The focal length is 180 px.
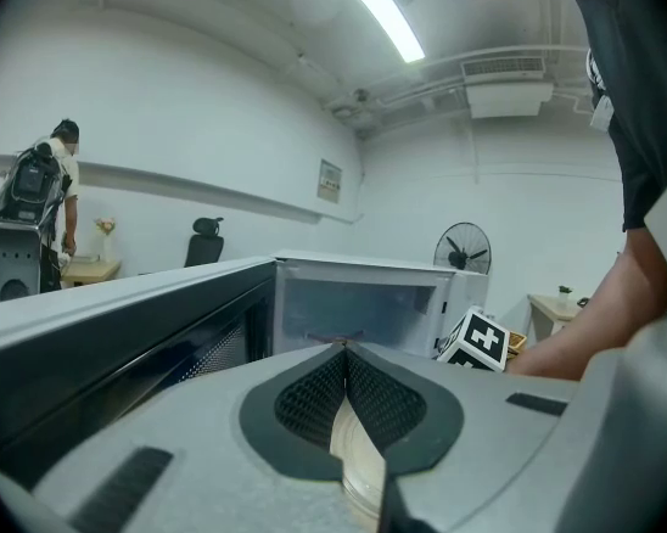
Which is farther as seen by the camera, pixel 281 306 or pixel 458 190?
pixel 458 190

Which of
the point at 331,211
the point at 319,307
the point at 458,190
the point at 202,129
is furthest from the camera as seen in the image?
the point at 331,211

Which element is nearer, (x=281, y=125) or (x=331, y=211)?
(x=281, y=125)

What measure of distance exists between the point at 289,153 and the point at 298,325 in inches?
82.16

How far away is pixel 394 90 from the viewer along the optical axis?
1.717 m

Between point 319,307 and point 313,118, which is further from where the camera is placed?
point 313,118

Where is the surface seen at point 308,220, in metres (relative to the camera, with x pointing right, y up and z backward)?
(-0.333, 0.605, -2.385)

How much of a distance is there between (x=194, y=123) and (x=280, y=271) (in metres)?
1.937

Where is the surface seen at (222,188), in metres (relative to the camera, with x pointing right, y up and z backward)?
(-1.059, 0.727, -1.506)

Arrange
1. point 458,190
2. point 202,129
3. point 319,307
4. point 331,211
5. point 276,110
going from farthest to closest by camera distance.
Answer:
point 331,211 → point 458,190 → point 276,110 → point 202,129 → point 319,307

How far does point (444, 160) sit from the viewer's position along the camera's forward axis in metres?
1.971

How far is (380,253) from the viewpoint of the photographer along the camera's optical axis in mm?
2635

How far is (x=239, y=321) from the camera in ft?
0.592

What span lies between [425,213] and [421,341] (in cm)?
226.9

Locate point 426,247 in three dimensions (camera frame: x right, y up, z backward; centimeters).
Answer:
(119.6, 23.2, -220.5)

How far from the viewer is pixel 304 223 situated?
236.0cm

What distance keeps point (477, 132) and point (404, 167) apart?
44.30 inches

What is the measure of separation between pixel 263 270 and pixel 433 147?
285.7 centimetres

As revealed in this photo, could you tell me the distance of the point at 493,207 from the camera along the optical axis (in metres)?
1.659

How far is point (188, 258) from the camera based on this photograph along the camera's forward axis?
144.1 centimetres

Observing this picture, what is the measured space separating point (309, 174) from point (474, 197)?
6.801 feet

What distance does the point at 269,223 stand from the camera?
2025mm

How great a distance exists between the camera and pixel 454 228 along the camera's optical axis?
62.96 inches
